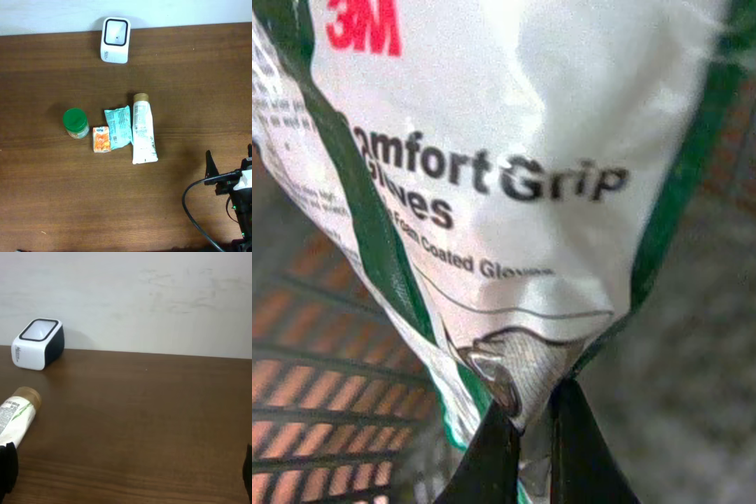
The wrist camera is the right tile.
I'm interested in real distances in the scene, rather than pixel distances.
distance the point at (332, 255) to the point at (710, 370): 269 millimetres
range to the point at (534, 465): 65 millimetres
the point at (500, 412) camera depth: 80 millimetres
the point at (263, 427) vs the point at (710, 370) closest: the point at (263, 427)
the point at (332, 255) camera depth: 227 millimetres
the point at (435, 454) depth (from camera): 378 millimetres
